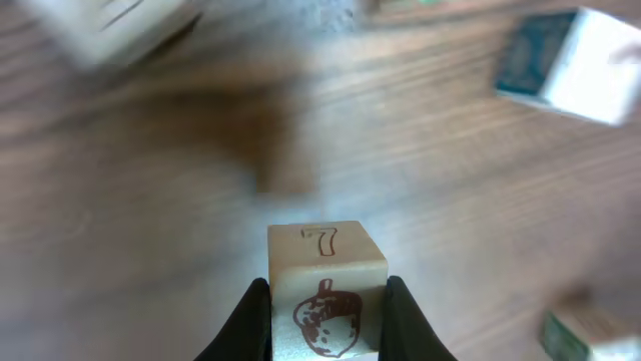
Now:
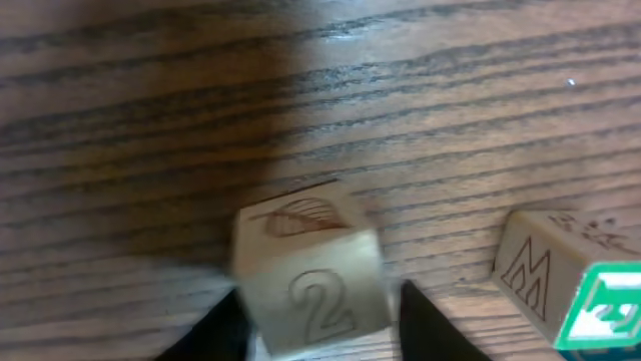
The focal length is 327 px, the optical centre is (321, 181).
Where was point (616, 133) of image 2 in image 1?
out of view
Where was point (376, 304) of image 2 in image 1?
moved
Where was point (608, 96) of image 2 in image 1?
out of view
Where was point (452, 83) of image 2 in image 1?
out of view
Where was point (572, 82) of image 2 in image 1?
out of view
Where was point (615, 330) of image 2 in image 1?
out of view
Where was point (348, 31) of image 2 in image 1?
out of view
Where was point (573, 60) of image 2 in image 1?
out of view
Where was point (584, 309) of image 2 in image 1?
out of view
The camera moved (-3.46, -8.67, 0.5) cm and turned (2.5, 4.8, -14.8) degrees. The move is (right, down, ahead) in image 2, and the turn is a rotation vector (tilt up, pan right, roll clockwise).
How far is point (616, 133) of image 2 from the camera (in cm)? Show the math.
Same point in image 1: out of view, so can't triangulate
Depth by eye ≈ 10.3 cm
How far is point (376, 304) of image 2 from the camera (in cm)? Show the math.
Same point in image 1: it moved, so can't triangulate
Depth by eye ≈ 7.7 cm
